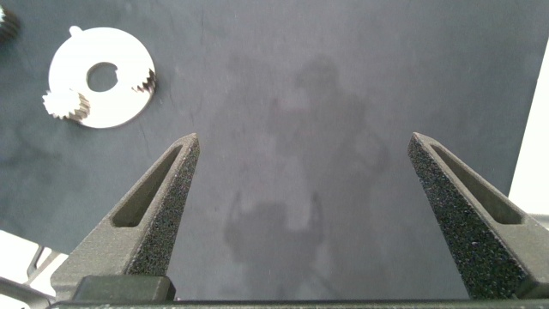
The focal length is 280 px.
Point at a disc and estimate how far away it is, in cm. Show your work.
Position in the image: (112, 108)
Endpoints: (58, 49), (146, 104)
Size in pixels = sqrt((146 - 58)^2 + (104 - 49)^2) = 104 px
True size ≈ 14.3 cm
Depth = focal length * true size / size in pixels = 280 * 14.3 / 104 = 38.5 cm
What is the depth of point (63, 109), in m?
0.341
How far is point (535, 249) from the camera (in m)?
0.069
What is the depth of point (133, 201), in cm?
8.7
